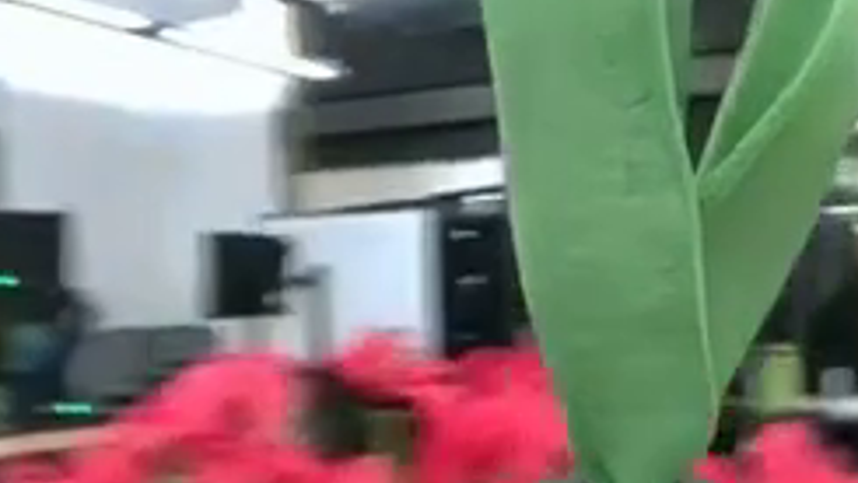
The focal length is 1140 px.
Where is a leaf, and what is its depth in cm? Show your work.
Location: (600, 183)
Opposite edges: (499, 120), (672, 92)
Size in the image = sqrt((672 - 499)**2 + (120 - 92)**2) = 175 px
Real size ~ 1.5 cm
Distance = focal length * real size / size in the image = 1140 * 1.5 / 175 = 9.8 cm
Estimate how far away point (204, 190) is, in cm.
528.4
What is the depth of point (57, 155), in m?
4.917
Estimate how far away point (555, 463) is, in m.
0.310
